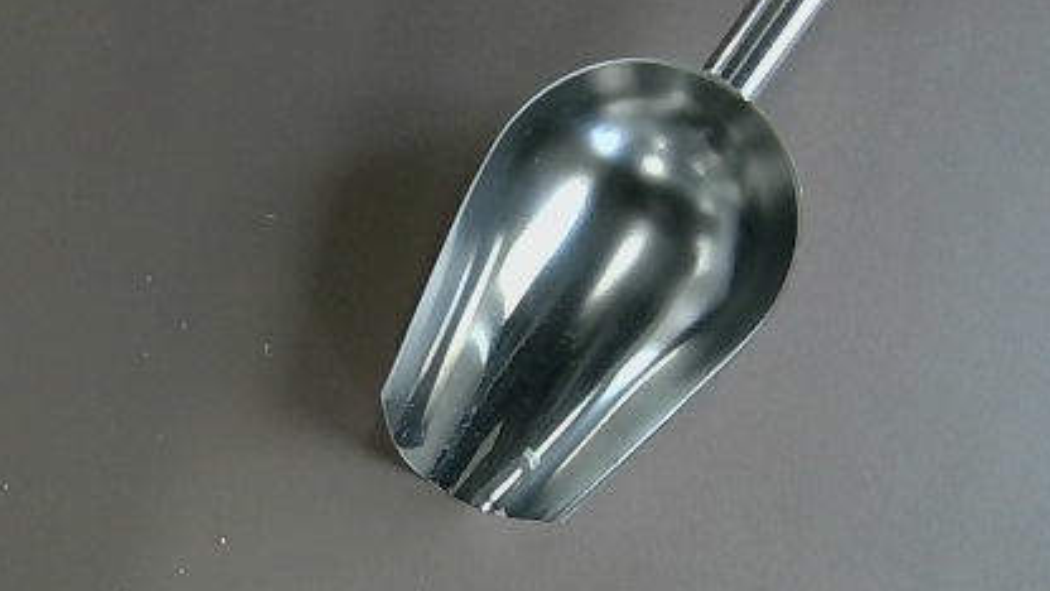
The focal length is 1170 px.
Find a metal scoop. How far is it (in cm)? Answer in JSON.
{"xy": [614, 256], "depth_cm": 36.0}
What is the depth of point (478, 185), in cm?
34.6
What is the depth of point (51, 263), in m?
0.370
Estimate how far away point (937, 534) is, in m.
0.389
